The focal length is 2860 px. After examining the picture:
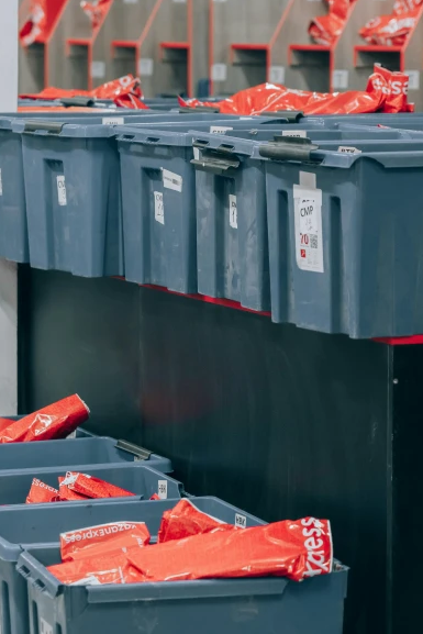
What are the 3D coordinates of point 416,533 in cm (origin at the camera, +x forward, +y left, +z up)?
(619, -44, -47)

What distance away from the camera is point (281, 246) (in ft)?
21.1

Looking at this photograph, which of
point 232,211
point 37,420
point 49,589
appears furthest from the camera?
point 37,420

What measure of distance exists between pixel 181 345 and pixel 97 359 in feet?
3.54

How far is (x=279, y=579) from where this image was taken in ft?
18.8

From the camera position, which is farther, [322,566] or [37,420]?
[37,420]

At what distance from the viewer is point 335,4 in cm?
1755

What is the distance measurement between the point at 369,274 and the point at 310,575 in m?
0.64

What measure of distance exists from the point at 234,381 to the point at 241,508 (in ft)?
1.08

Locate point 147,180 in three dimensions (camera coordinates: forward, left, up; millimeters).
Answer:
(7759, 173, 370)

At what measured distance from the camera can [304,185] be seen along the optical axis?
616cm

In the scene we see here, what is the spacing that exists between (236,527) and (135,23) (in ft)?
45.1

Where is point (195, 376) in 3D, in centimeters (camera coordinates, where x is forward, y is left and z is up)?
(777, 4, -16)

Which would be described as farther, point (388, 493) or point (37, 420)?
point (37, 420)

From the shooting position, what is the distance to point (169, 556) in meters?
5.89

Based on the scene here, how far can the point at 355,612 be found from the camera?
6.41 metres

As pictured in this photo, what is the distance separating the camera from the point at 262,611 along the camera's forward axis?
18.9 feet

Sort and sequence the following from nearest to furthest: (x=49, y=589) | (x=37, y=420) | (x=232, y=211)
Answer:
(x=49, y=589) < (x=232, y=211) < (x=37, y=420)

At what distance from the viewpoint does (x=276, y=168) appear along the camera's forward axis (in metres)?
6.38

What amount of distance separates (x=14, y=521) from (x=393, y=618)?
1.09m

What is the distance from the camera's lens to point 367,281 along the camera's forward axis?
5877mm

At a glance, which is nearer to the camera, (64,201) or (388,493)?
(388,493)

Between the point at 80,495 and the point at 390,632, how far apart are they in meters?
1.35
